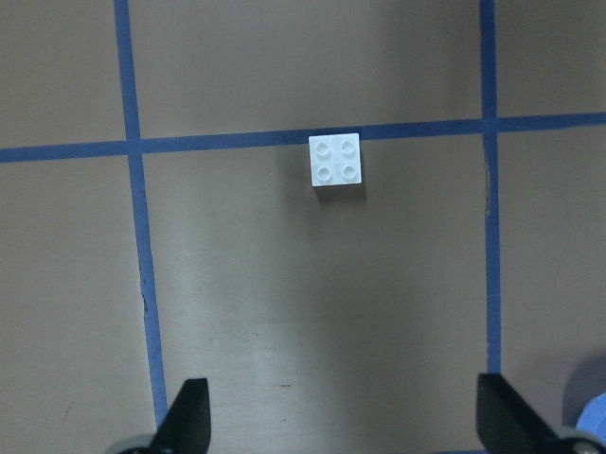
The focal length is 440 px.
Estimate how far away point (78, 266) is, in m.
0.31
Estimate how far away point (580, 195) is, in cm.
30.0
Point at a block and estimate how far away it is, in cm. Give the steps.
Pixel: (335, 160)
Endpoints: (333, 134), (337, 183)
Apparent size = sqrt((337 - 333)**2 + (183 - 134)**2) = 49 px
True size ~ 3.1 cm
Distance from the camera = focal length * true size / apparent size = 440 * 3.1 / 49 = 27.8 cm
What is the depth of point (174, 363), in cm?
31.9
